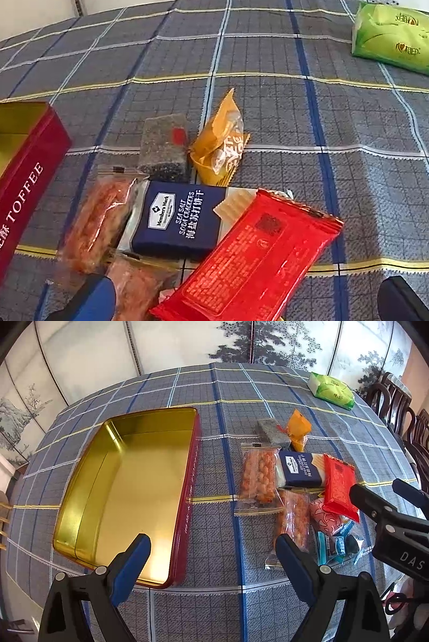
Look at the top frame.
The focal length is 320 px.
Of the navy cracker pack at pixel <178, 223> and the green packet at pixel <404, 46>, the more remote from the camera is the green packet.
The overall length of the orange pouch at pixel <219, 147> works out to 7 cm.
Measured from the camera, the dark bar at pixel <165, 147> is 24 cm away.
